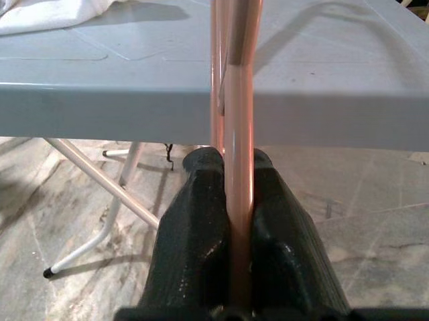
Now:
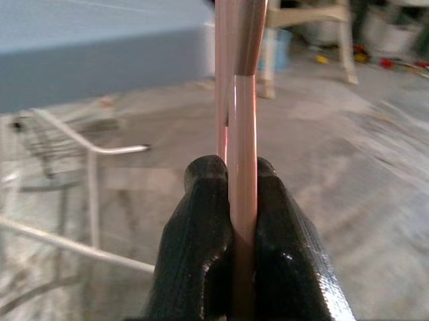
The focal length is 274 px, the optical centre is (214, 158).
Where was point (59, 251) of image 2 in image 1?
[151, 229]
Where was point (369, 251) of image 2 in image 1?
out of view
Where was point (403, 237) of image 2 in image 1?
out of view
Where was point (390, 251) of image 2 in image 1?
out of view
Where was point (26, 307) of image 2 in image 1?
[116, 269]
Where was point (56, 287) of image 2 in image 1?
[141, 262]
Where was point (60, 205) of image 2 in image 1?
[159, 187]
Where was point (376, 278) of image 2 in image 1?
out of view
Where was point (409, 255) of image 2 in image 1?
out of view
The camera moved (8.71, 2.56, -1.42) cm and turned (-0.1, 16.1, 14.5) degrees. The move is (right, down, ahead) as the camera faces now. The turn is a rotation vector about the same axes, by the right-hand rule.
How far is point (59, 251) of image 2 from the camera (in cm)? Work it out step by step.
Same point in image 1: (151, 229)
Lens distortion: small
Without the rotation = (151, 229) rotated by (0.1, -16.1, -14.5) degrees = (86, 261)
Disparity in x = 86 - 59 = 27 px
Pixels from centre = 86 - 214 = -128 px
Depth = (focal length · move right - pixels from centre · move ahead) / disparity = (274 · 8.71 - (-128) · (-1.42)) / 27 = (2386.54 - 181.76) / 27 = 2204.78 / 27 = 81.7 cm
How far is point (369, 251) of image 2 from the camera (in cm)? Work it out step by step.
Same point in image 1: out of view, so can't triangulate
Depth by eye ≈ 84.0 cm
